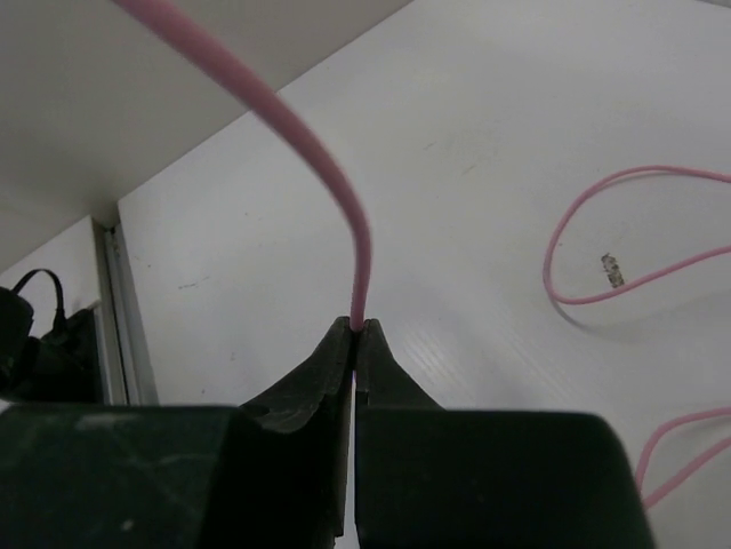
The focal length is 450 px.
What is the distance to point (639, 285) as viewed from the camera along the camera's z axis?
33.0 cm

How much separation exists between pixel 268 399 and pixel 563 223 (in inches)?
14.00

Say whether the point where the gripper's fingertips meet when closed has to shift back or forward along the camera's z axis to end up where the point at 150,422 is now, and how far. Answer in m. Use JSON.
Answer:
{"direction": "back", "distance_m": 0.116}

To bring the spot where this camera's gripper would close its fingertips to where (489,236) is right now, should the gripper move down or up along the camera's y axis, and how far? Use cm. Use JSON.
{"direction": "up", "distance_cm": 5.0}

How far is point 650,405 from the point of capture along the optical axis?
28.5cm

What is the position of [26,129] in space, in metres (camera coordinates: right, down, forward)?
(-0.442, -0.179, 0.562)

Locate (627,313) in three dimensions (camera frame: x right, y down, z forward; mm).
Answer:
(182, 31, 322)

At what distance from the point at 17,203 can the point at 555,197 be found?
0.68 m

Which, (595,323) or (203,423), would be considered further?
(595,323)

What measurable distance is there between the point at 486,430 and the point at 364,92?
622mm

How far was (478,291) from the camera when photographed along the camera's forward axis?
37.5 cm

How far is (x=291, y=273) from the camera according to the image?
1.510 feet

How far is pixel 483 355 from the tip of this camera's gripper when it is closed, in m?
0.22

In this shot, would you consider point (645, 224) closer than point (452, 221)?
Yes

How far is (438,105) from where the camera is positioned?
1.742ft

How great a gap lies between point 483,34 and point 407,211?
0.30 m

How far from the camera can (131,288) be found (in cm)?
54.2

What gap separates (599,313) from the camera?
32.9cm

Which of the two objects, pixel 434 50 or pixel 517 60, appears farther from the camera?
pixel 434 50

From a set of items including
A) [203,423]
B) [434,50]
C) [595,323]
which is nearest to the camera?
[203,423]

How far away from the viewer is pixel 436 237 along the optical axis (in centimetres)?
42.1

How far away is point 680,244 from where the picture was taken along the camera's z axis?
33.7 cm

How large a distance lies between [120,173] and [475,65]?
0.52 meters

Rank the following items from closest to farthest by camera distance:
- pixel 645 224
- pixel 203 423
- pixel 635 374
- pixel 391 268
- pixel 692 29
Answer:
pixel 203 423
pixel 635 374
pixel 645 224
pixel 391 268
pixel 692 29

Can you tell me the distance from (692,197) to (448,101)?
280 mm

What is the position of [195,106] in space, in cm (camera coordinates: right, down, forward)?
(-26.0, -23.8, 64.4)

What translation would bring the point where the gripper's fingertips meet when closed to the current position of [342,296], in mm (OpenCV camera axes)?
(-26, 5, 273)
